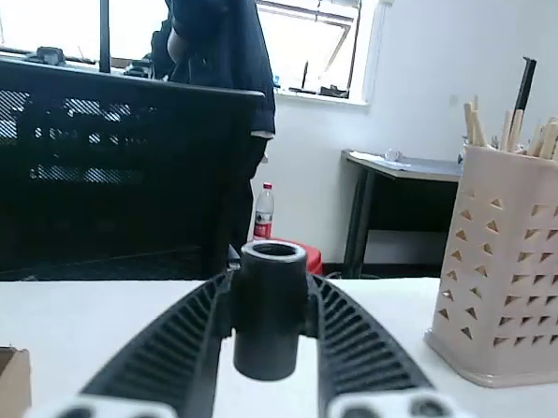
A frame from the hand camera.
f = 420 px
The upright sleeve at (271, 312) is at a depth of 12 cm.
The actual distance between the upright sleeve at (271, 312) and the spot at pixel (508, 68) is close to 223 cm.
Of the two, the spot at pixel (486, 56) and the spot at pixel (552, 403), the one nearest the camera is the spot at pixel (552, 403).
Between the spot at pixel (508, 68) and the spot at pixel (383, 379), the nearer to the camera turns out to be the spot at pixel (383, 379).
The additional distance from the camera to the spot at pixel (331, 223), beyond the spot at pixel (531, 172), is 171 cm.
